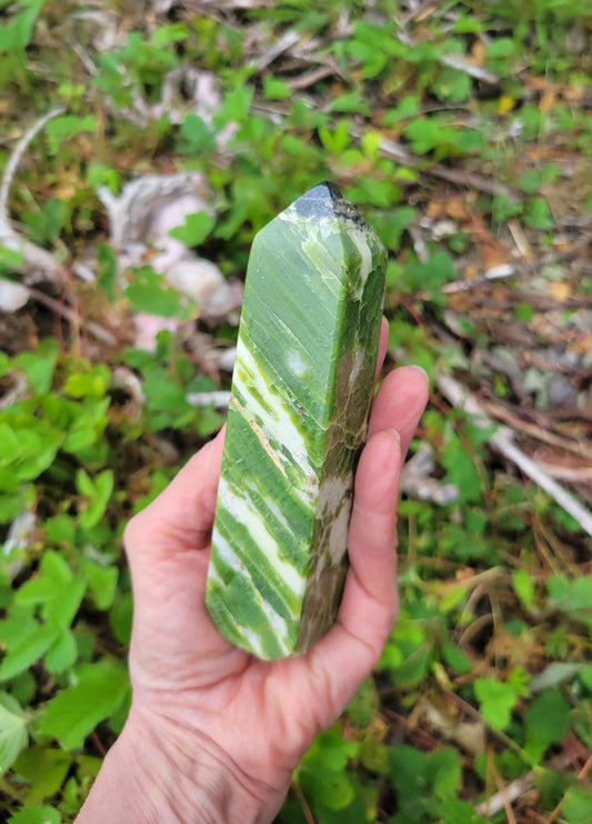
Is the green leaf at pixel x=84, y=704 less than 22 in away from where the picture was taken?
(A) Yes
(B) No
A
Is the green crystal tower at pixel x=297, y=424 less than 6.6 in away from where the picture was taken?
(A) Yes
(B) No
B
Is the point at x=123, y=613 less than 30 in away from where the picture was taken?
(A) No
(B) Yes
B
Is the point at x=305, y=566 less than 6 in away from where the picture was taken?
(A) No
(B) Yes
A
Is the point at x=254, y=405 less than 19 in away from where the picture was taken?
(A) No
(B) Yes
B
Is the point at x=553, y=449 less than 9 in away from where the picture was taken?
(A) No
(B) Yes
A
